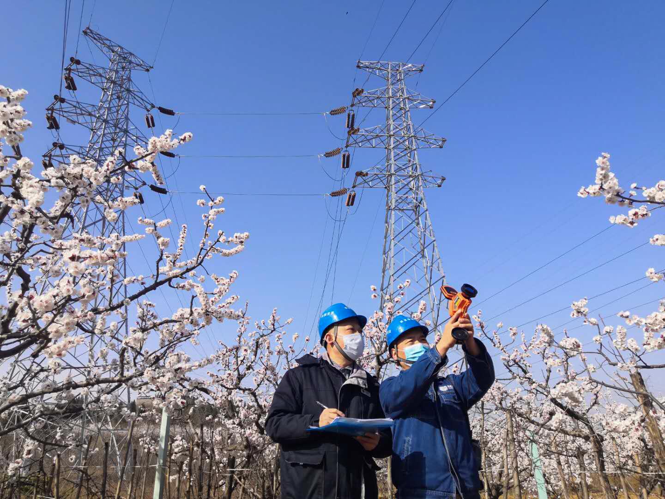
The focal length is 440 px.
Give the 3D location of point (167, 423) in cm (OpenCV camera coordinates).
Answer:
(-174, 184, 462)

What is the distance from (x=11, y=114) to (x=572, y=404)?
5868 millimetres

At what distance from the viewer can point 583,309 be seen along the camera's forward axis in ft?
15.6

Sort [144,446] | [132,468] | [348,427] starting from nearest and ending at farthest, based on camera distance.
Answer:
[348,427], [132,468], [144,446]

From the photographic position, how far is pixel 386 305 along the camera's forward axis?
761cm

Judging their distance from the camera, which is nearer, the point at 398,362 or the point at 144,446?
the point at 398,362

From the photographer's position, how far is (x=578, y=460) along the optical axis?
5.00 meters

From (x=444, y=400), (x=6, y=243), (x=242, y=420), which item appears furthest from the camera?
(x=242, y=420)

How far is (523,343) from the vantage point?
732 centimetres

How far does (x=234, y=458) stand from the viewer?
802cm

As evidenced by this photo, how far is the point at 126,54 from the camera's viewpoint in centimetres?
1348

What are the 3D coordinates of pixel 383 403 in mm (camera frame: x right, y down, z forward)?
(263, 802, 2271)

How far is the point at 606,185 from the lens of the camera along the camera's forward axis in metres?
3.21

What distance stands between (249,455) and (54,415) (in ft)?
9.69

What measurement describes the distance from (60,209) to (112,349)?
6.96ft

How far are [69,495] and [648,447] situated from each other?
1187cm

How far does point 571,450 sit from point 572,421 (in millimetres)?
500

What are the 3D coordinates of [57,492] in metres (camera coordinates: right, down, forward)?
(-3.28, 2.91, 5.22)

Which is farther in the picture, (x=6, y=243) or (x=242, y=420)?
(x=242, y=420)

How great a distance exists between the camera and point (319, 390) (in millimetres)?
2285

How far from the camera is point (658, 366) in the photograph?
11.1ft

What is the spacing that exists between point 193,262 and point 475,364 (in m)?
2.79

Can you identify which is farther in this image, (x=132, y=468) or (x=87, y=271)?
(x=132, y=468)
